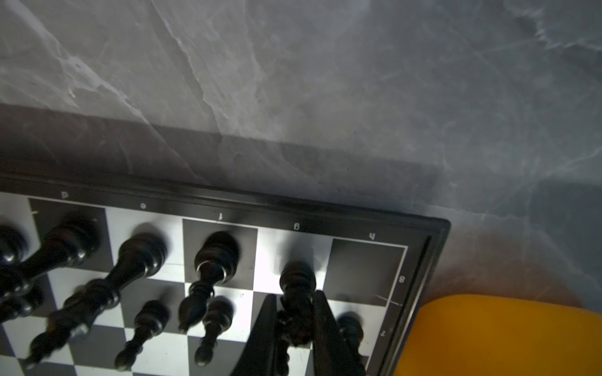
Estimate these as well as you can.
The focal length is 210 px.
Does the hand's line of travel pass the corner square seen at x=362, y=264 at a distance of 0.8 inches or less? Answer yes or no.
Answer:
no
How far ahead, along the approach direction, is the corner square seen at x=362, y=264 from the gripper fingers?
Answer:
14 millimetres.
